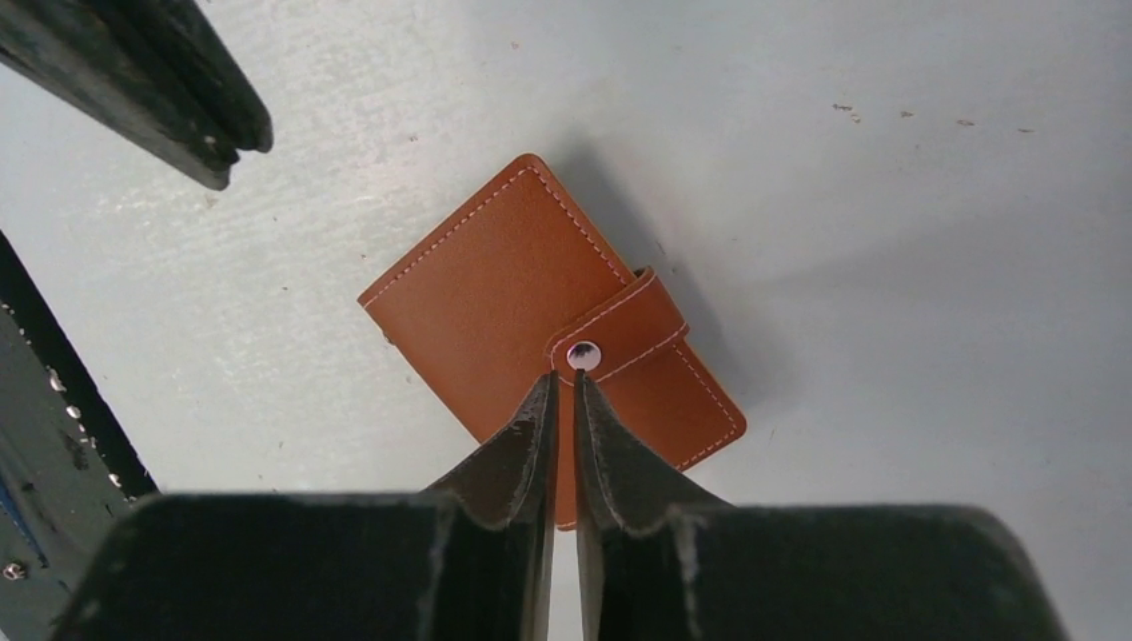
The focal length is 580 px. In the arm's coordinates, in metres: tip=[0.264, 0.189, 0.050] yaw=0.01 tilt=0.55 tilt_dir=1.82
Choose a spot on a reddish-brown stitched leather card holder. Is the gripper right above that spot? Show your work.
Reddish-brown stitched leather card holder: pixel (513, 287)
Spot straight below the gripper: (573, 359)
Error right in the picture ≈ -0.018 m
Error up in the picture ≈ 0.019 m
Picture right, in the arm's axes = (cos(yaw), sin(yaw)) = (cos(0.01), sin(0.01)) = (1.000, 0.010)
Picture up, in the arm's axes = (-sin(yaw), cos(yaw)) = (-0.010, 1.000)
Move = error right * picture right + error up * picture up = -0.018 * (1.000, 0.010) + 0.019 * (-0.010, 1.000) = (-0.018, 0.019) m
Goal = tip + move = (0.264, 0.189) + (-0.018, 0.019) = (0.246, 0.208) m
Distance to move = sqrt((-0.018)^2 + 0.019^2) = 0.026 m
Lined up (within 0.02 m)? 0.026 >= 0.02, so no
